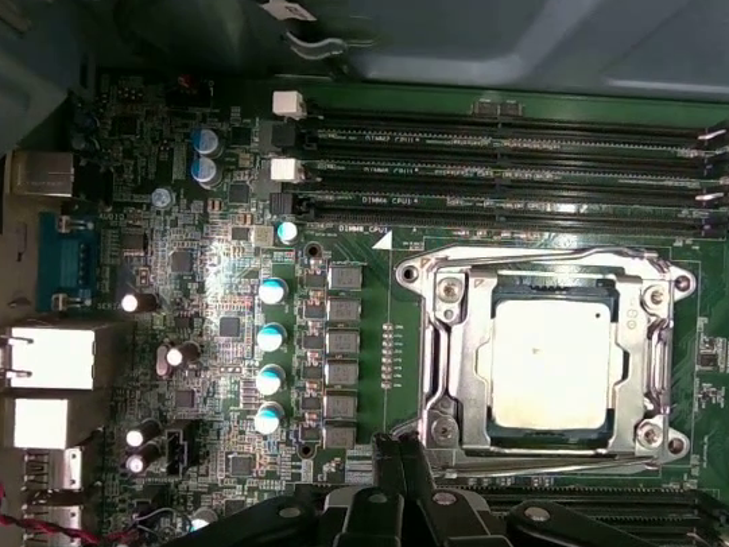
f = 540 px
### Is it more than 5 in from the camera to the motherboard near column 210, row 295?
Yes

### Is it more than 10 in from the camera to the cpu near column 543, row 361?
No

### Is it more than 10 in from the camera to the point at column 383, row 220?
No

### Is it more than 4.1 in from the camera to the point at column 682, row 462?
Yes

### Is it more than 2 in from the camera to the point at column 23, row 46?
Yes

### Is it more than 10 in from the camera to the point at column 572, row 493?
No

